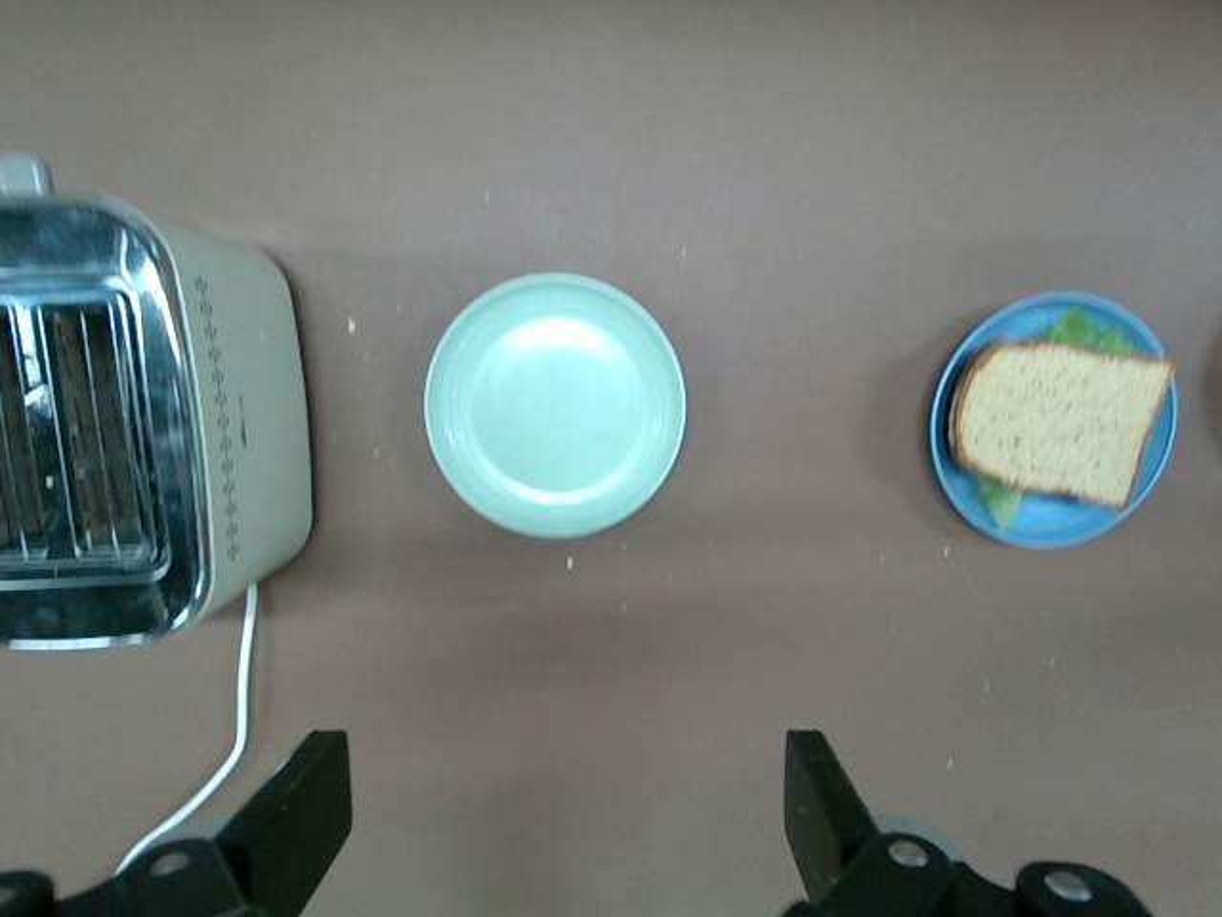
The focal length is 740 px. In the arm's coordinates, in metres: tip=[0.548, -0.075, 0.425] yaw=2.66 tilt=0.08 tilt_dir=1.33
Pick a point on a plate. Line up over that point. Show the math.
Plate: at (554, 392)
Spot straight below the gripper: (593, 455)
Error right in the picture ≈ -0.030 m
Error up in the picture ≈ 0.050 m
Picture right, in the arm's axes = (cos(yaw), sin(yaw)) = (cos(2.66), sin(2.66)) = (-0.886, 0.463)
Picture up, in the arm's axes = (-sin(yaw), cos(yaw)) = (-0.463, -0.886)
Move = error right × picture right + error up × picture up = -0.030 × (-0.886, 0.463) + 0.050 × (-0.463, -0.886) = (0.003, -0.058) m
Target = tip + move = (0.548, -0.075) + (0.003, -0.058) = (0.551, -0.133) m
Distance to move = √(0.003² + (-0.058)²) = 0.058 m
Already lined up (within 0.02 m)? 0.058 ≥ 0.02, so no
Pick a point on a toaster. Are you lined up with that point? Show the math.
Toaster: at (155, 428)
Spot straight below the gripper: (593, 455)
Error right in the picture ≈ -0.235 m
Error up in the picture ≈ 0.046 m
Picture right, in the arm's axes = (cos(yaw), sin(yaw)) = (cos(2.66), sin(2.66)) = (-0.886, 0.463)
Picture up, in the arm's axes = (-sin(yaw), cos(yaw)) = (-0.463, -0.886)
Move = error right × picture right + error up × picture up = -0.235 × (-0.886, 0.463) + 0.046 × (-0.463, -0.886) = (0.187, -0.150) m
Target = tip + move = (0.548, -0.075) + (0.187, -0.150) = (0.735, -0.225) m
Distance to move = √(0.187² + (-0.150)²) = 0.240 m
Lined up (within 0.02 m)? 0.240 ≥ 0.02, so no
